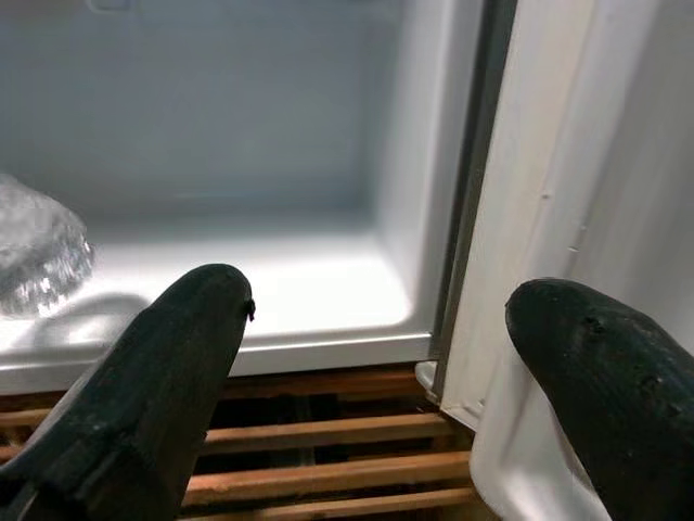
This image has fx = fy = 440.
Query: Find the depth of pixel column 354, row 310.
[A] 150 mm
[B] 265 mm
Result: B
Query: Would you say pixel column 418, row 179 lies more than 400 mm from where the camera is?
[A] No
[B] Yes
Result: A
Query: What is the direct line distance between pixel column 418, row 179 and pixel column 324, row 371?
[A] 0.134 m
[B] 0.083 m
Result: A
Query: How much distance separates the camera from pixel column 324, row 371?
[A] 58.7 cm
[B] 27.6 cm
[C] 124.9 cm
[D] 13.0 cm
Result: B
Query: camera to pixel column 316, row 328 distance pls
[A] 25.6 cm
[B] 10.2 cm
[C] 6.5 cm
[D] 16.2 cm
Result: A
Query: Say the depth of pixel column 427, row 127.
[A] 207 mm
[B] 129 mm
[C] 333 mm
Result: A
